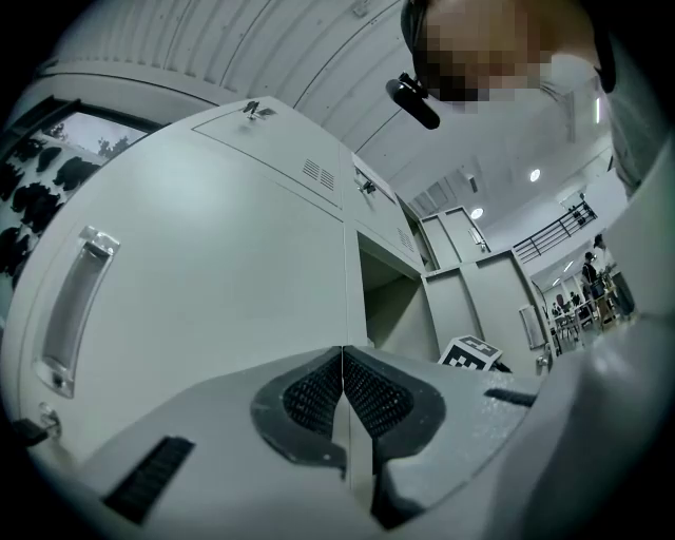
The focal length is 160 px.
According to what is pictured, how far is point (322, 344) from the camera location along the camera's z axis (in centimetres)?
13.3

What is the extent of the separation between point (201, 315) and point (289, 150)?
0.297 metres

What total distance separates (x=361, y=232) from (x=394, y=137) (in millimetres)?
1645

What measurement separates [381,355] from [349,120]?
69.06 inches

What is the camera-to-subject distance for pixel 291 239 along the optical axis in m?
0.163

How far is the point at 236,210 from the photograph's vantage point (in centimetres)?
13.3

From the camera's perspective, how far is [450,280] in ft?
1.159

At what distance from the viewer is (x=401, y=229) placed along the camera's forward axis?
451 mm

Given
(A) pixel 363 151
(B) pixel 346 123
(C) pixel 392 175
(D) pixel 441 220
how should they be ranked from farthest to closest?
(C) pixel 392 175 → (A) pixel 363 151 → (B) pixel 346 123 → (D) pixel 441 220

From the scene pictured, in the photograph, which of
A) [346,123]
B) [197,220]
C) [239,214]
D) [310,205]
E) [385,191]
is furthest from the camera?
[346,123]

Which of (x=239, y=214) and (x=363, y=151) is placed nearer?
(x=239, y=214)

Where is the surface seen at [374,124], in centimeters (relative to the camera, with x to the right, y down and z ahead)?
(33.8, -133.6, 115.8)

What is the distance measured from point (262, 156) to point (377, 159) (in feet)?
5.551

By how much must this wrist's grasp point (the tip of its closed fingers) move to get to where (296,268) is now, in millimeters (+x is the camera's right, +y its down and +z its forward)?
(-48, -54, 42)

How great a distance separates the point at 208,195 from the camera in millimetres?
117

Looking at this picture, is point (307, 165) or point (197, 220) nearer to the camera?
point (197, 220)

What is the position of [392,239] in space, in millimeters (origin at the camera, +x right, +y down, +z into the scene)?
(128, -68, 359)

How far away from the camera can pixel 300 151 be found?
268mm

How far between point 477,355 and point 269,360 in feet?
0.789

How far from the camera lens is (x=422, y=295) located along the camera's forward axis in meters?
0.391

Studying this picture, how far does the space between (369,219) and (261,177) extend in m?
0.220

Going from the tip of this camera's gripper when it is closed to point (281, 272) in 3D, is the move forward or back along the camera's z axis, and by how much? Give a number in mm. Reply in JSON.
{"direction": "forward", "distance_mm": 29}

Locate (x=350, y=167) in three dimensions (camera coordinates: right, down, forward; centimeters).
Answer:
(3.6, -29.8, 41.9)

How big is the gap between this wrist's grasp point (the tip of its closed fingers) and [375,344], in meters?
0.397

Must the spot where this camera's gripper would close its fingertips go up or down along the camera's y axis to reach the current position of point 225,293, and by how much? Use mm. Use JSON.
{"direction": "up", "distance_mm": 35}

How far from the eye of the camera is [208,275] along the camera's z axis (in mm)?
96

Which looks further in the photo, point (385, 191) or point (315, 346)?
point (385, 191)
